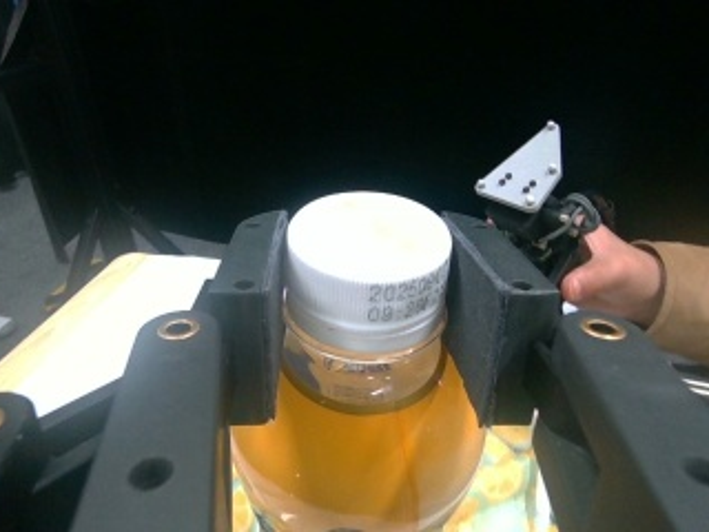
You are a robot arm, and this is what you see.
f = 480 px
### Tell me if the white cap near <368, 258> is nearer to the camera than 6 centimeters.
no

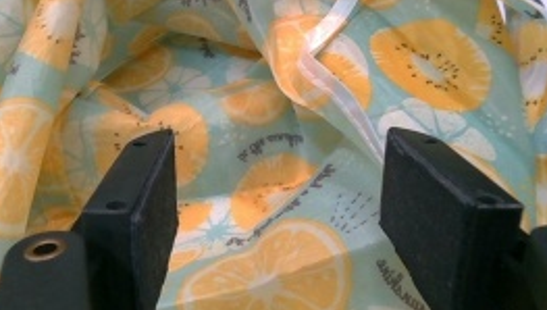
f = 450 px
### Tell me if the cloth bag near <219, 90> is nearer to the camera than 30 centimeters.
yes

